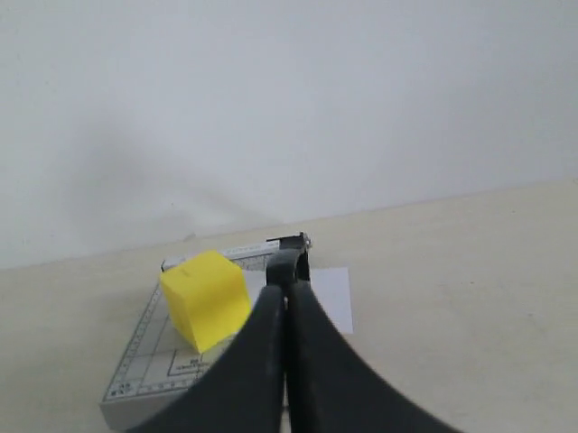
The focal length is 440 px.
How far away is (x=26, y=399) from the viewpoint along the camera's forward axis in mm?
461

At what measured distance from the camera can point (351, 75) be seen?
61.5 cm

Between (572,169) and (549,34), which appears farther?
(572,169)

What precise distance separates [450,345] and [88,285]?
510 millimetres

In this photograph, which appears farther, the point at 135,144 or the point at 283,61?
the point at 135,144

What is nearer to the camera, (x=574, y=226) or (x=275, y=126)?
(x=574, y=226)

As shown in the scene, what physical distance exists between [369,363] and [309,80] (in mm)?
381

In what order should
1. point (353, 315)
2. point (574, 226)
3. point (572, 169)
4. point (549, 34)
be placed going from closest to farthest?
point (353, 315)
point (574, 226)
point (549, 34)
point (572, 169)

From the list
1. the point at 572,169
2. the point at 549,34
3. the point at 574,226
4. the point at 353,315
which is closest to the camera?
the point at 353,315

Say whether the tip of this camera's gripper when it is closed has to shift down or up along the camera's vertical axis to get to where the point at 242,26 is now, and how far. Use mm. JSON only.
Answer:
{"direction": "up", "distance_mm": 258}

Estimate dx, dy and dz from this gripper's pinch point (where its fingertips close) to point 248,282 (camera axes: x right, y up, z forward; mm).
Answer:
(-43, -65, 384)

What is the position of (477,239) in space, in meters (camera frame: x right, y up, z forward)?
(0.241, -0.053, 0.568)

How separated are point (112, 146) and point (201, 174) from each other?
5.40 inches

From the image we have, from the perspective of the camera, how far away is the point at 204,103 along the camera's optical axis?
63.8 cm

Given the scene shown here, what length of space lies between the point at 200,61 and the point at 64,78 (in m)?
0.194

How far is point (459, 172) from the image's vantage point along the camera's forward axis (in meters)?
0.674

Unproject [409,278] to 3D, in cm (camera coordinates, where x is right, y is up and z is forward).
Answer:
(14.2, -9.4, 51.9)

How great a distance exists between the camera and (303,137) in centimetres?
65.6

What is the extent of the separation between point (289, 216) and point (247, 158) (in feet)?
0.390

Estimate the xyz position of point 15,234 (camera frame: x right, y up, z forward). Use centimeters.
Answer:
(-44.7, -6.2, 74.0)

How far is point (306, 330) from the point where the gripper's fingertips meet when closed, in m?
0.030

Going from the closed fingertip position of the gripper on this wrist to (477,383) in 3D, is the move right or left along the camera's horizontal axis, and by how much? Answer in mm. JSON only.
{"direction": "right", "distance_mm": 155}

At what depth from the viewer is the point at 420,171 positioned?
2.213ft

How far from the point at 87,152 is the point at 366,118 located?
419 mm

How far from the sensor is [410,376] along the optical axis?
38.7 cm

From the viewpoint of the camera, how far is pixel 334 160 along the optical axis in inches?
26.36

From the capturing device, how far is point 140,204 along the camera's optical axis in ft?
2.329
